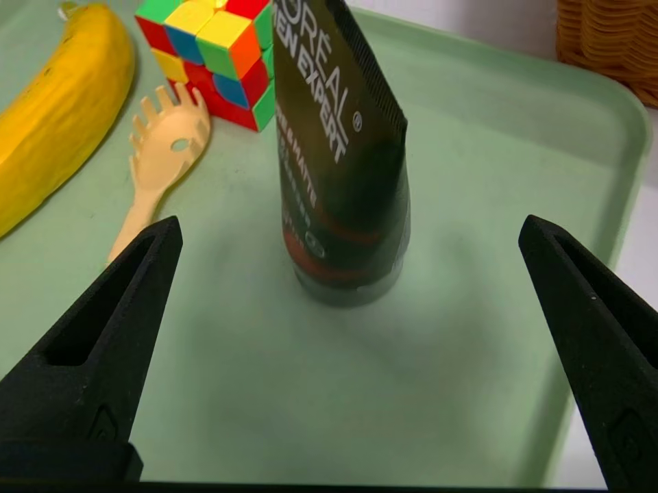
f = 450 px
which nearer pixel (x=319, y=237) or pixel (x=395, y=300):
Pixel (x=319, y=237).
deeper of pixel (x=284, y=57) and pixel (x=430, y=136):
Pixel (x=430, y=136).
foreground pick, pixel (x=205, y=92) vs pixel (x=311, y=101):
Pixel (x=311, y=101).
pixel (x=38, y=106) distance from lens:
201mm.
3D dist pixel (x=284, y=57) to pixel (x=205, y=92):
125mm.
